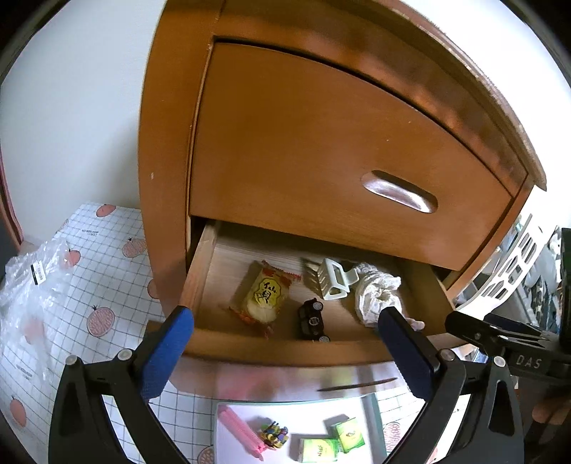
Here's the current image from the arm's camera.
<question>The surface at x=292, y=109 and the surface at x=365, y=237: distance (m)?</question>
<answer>around 0.14 metres</answer>
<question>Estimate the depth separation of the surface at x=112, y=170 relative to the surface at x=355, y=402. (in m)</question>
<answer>around 0.14 metres</answer>
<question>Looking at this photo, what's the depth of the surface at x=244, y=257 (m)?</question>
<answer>around 0.30 metres</answer>
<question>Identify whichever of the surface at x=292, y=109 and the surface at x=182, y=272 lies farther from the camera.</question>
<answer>the surface at x=182, y=272</answer>
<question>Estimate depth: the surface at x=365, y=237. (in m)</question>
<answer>around 0.21 metres</answer>
